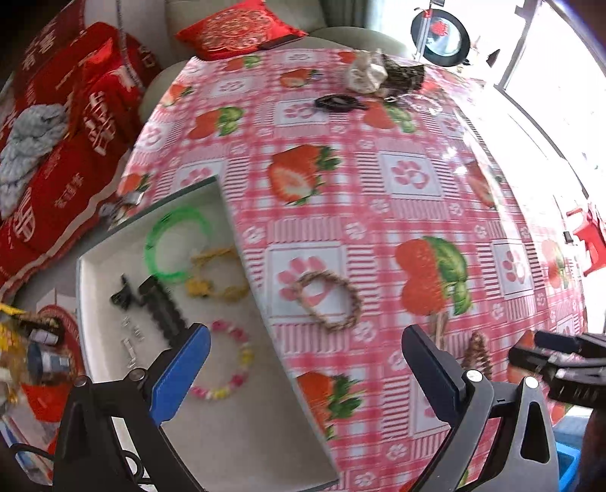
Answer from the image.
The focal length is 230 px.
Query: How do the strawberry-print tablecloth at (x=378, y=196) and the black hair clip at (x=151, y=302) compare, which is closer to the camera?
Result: The black hair clip.
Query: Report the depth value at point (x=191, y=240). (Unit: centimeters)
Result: 21.2 cm.
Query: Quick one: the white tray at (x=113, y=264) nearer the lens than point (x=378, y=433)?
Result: No.
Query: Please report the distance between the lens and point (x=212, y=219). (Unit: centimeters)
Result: 21.6 cm.
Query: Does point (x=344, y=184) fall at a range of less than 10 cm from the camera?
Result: No.
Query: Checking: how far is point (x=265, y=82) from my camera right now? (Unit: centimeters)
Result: 32.7 cm.
